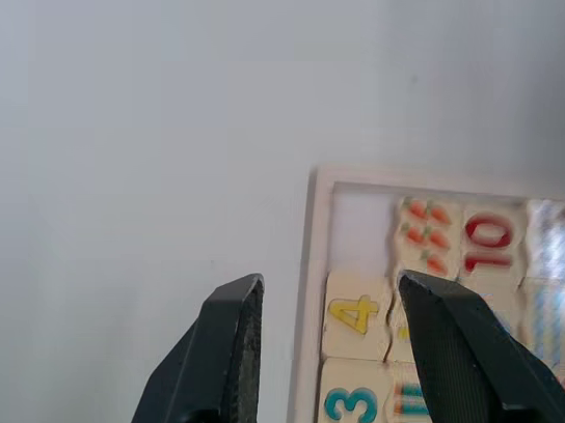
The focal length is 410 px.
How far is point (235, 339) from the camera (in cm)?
6.8
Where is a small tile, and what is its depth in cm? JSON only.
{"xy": [354, 388], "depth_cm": 17.2}
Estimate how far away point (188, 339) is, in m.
0.07
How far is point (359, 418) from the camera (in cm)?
17.0
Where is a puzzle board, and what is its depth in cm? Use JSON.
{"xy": [516, 246], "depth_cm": 18.1}
